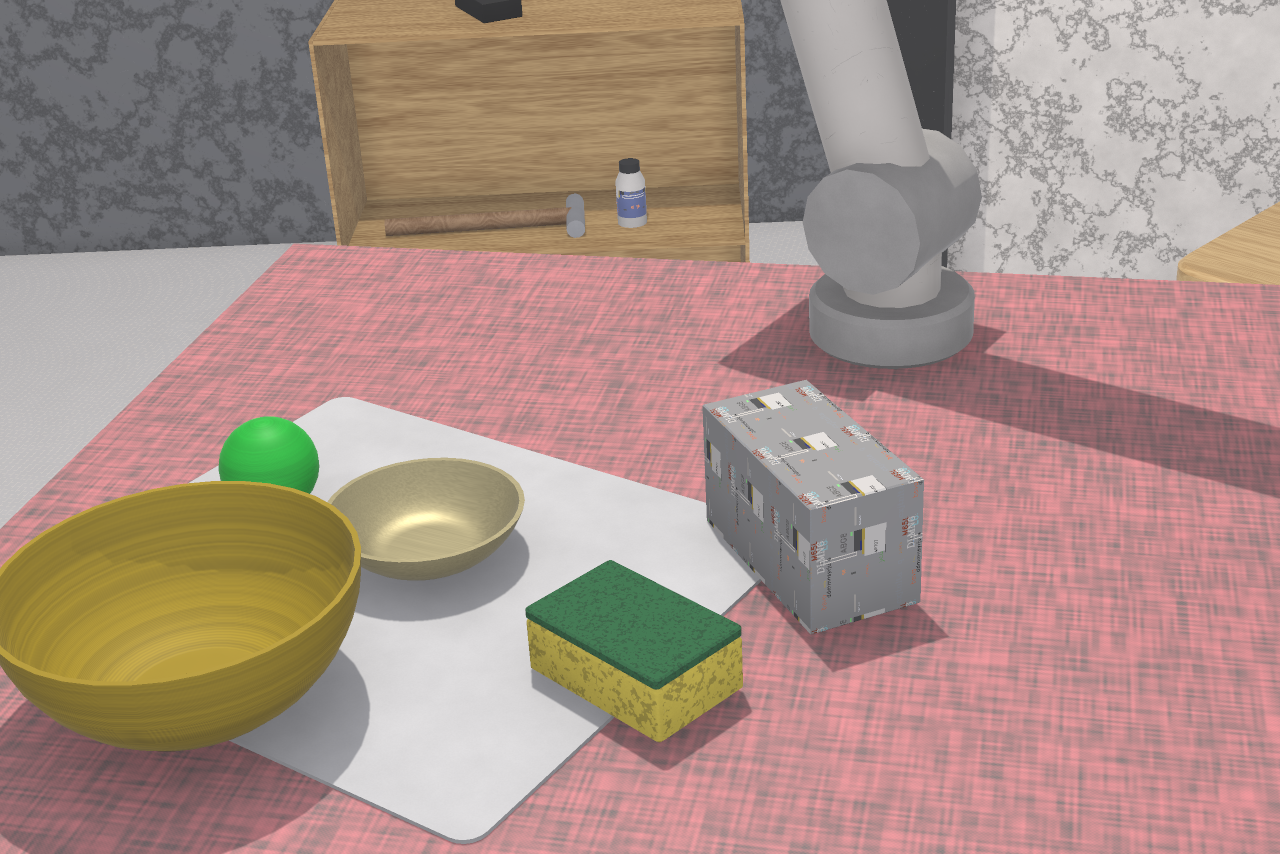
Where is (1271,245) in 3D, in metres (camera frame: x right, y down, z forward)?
(0.734, -0.211, 2.042)

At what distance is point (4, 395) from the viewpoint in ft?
9.56

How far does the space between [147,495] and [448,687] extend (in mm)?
188

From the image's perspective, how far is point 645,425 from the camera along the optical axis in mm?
1097

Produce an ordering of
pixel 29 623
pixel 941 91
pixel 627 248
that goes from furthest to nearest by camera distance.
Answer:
pixel 627 248, pixel 941 91, pixel 29 623

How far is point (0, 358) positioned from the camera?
3045 millimetres

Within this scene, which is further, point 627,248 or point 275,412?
point 627,248

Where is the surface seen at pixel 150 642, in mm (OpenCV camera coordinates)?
(-249, 110, 895)

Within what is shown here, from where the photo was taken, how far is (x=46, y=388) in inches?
115.37

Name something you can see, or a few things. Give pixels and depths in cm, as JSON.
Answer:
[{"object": "bowl", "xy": [179, 612], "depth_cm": 90.6}, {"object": "box", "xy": [813, 505], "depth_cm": 85.3}]

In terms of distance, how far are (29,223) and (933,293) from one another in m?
2.69

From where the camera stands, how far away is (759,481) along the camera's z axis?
0.90 metres

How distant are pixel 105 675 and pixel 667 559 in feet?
0.97

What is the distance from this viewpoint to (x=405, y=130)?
8.759 feet

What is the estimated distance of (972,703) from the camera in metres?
0.83

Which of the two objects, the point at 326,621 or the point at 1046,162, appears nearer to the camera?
the point at 326,621

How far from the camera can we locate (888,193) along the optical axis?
109.4 centimetres

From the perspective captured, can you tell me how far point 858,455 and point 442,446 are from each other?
0.981 ft
